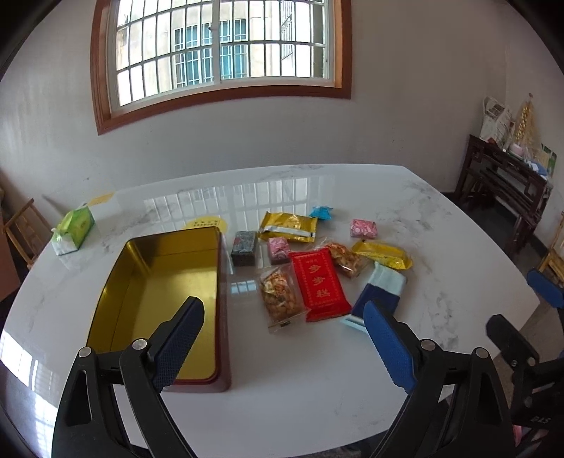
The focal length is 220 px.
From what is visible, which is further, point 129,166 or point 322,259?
point 129,166

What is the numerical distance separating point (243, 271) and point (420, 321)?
0.891ft

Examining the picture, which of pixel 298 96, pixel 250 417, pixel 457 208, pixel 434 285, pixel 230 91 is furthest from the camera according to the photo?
pixel 298 96

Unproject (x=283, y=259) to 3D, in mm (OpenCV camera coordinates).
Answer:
(1, 31, 324)

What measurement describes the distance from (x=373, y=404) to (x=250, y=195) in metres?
0.488

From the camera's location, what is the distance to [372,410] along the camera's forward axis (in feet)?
0.524

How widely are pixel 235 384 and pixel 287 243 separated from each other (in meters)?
0.219

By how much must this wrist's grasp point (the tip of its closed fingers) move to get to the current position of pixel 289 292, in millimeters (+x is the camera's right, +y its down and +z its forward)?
(8, 34, 136)

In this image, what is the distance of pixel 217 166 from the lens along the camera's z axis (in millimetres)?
1173

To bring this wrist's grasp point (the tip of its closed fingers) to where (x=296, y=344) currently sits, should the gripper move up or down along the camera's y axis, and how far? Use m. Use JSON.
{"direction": "down", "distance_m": 0.090}

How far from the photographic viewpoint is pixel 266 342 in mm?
234

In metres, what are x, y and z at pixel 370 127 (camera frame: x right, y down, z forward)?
(0.577, -0.727, 1.209)

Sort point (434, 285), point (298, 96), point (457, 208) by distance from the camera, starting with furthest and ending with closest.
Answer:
point (298, 96) → point (457, 208) → point (434, 285)

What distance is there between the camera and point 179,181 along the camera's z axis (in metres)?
0.616

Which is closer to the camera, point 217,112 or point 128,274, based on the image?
point 128,274

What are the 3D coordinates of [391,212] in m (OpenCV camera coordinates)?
(0.251, -0.060, 0.456)

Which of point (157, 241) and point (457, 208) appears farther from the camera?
point (457, 208)

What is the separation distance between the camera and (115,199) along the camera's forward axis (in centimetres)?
56.1

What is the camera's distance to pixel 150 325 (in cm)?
24.1

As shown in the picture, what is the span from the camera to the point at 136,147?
3.170 ft

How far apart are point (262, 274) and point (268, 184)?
325 mm

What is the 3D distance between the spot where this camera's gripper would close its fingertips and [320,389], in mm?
143

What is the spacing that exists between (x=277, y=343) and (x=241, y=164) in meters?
1.139

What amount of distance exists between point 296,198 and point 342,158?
3.216ft

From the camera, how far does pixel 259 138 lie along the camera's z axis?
1132 millimetres

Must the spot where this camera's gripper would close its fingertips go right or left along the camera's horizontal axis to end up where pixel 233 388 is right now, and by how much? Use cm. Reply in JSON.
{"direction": "left", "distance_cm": 5.2}

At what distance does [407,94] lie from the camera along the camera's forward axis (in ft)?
3.528
